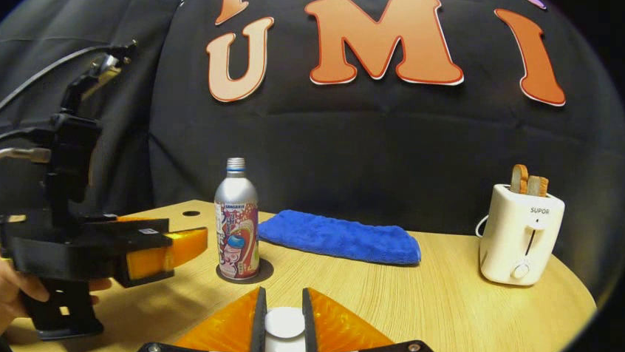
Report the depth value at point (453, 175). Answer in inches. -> 18.1 in
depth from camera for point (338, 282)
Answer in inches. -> 13.1 in
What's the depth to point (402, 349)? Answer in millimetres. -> 63 mm
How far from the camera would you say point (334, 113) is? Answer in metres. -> 0.561 m
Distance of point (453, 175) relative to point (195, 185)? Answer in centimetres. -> 82.8 cm
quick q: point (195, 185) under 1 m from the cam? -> Yep
